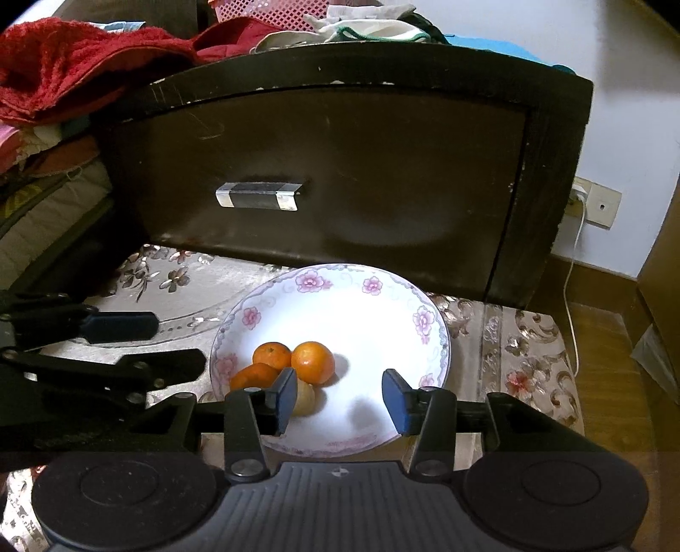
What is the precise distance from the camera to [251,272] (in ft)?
1.101

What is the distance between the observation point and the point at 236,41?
34.0 cm

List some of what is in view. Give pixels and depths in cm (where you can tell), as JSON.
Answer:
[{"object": "small brownish fruit", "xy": [304, 400]}, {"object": "metal handle", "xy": [257, 195], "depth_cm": 26.9}]

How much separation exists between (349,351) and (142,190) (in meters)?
0.335

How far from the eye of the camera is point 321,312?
0.282 metres

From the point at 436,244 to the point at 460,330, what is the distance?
0.078 meters

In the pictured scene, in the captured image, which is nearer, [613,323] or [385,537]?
[385,537]

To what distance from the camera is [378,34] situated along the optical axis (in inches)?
8.55

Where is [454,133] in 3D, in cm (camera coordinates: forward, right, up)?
(19.5, 8.1, 12.0)

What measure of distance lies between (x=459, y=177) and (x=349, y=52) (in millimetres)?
125

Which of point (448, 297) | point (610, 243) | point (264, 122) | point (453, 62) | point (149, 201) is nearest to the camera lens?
point (453, 62)

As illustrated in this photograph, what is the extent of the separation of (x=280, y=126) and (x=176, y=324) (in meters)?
0.217

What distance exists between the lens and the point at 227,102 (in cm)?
22.6

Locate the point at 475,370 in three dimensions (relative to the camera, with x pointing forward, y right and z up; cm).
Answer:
(23.3, 10.7, -5.7)

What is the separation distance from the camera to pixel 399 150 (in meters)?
0.219

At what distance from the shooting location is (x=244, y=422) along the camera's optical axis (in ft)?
0.243

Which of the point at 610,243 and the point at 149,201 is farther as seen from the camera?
the point at 610,243

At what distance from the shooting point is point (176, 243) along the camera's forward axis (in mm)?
382
